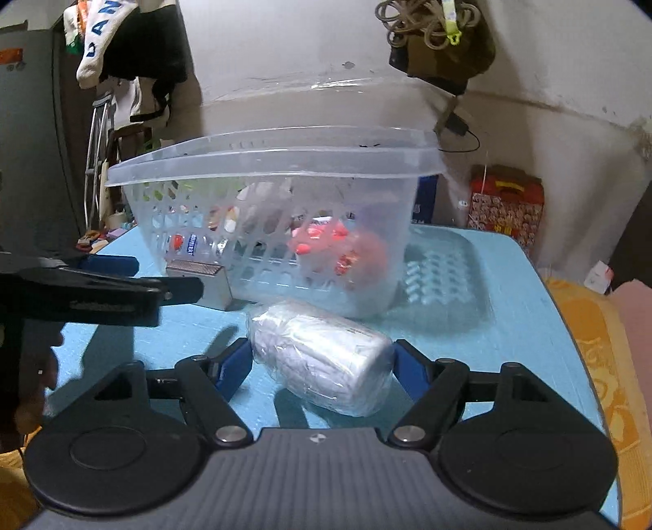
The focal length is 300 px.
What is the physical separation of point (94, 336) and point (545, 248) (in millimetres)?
1209

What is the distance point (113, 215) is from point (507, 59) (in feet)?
5.74

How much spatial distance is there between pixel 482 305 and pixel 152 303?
9.64 inches

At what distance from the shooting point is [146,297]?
0.14m

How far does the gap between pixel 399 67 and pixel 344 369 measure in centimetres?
78.7

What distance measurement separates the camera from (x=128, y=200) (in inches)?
9.00

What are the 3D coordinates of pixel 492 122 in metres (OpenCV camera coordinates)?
(0.528, -0.471, 0.756)

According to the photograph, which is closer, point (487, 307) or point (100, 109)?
point (487, 307)

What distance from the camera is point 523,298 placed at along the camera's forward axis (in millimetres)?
237

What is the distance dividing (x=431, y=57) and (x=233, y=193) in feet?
2.21

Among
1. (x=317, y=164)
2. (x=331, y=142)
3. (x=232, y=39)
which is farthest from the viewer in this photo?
(x=232, y=39)

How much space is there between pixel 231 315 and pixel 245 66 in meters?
1.07

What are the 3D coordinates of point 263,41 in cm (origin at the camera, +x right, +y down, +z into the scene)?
(-21.4, -83.3, 84.1)

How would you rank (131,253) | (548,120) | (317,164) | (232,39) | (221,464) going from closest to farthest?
(221,464)
(317,164)
(131,253)
(548,120)
(232,39)

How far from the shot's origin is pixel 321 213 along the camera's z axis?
0.18m

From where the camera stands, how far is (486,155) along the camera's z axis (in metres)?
0.82

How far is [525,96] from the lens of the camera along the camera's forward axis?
2.194 feet

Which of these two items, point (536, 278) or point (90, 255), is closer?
point (90, 255)

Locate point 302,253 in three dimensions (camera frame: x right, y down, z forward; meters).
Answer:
(-0.014, -0.013, 0.206)

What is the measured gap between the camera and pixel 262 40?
84.0 centimetres

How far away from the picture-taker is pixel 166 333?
8.64 inches

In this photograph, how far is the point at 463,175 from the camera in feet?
2.88

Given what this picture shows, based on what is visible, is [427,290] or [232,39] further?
[232,39]
